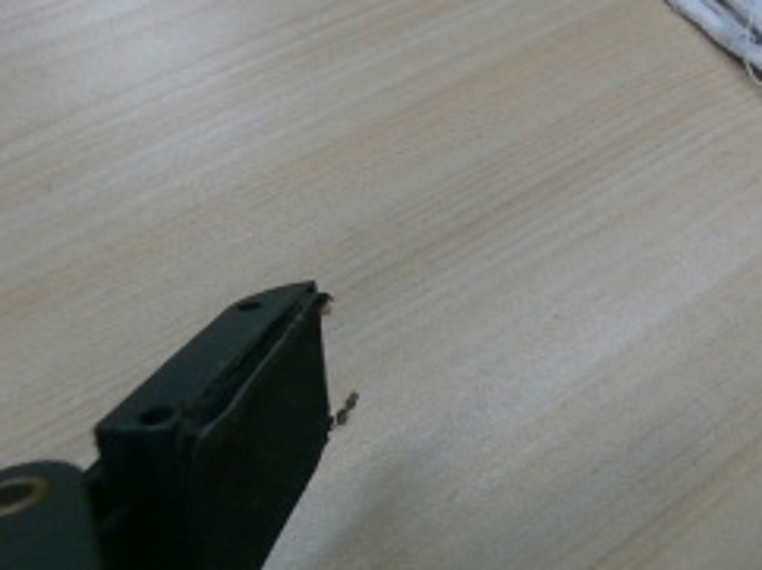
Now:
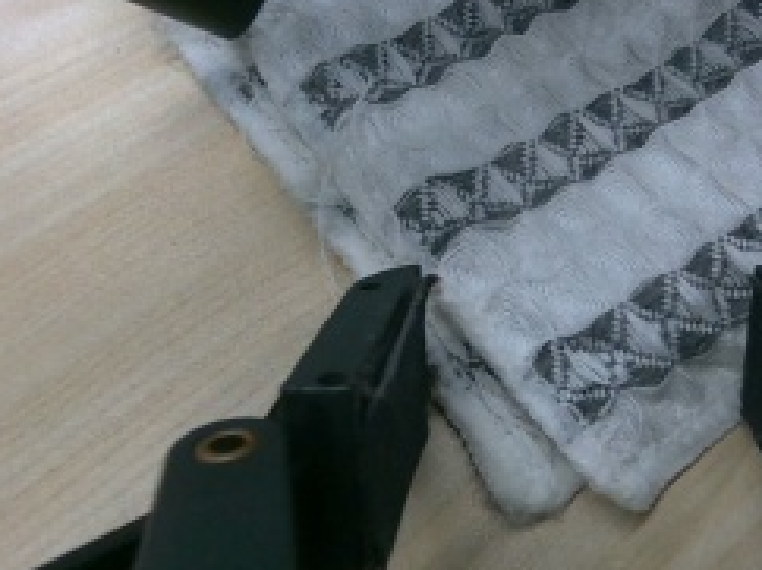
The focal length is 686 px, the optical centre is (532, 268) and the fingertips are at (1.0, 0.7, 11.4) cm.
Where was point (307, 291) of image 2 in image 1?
[733, 82]
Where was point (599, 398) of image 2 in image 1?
out of view
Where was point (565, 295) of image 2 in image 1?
out of view
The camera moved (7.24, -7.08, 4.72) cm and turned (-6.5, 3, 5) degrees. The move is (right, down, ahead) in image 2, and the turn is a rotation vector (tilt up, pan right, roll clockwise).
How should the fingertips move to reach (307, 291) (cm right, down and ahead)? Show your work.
Match in image 1: (733, 82)
Lens distortion: small
Without the rotation = (733, 82) rotated by (6.5, -3, -5) degrees = (681, -17)
Parallax in x = 681 - 307 = 374 px
Pixels from centre = 681 - 532 = 149 px
Depth = (focal length · move right - pixels from centre · move ahead) / parallax = (686 · 7.24 - 149 · 4.72) / 374 = (4966.64 - 703.28) / 374 = 4263.36 / 374 = 11.4 cm
Right of the camera = (x - centre x) · depth / focal length = (307 - 532) · 11.4 / 686 = -3.7 cm
Down from the camera = (y - centre y) · depth / focal length = (291 - 268) · 11.4 / 686 = 0.4 cm
From the fingertips = (right, down, depth) - fingertips = (-3.7, 0.4, 11.4) - (1.0, 0.7, 11.4) = (-4.7, -0.3, 0.0) cm
Would the fingertips close on that exact spot? maybe
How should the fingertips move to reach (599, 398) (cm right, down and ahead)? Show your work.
Match in image 1: out of view, so can't triangulate
Depth ≈ 10.5 cm
Right of the camera = (x - centre x) · depth / focal length = (599 - 532) · 10.5 / 686 = 1.0 cm
Down from the camera = (y - centre y) · depth / focal length = (398 - 268) · 10.5 / 686 = 2.0 cm
From the fingertips = (right, down, depth) - fingertips = (1.0, 2.0, 10.5) - (1.0, 0.7, 11.4) = (0.0, 1.3, -0.9) cm
Would the fingertips close on that exact spot? yes
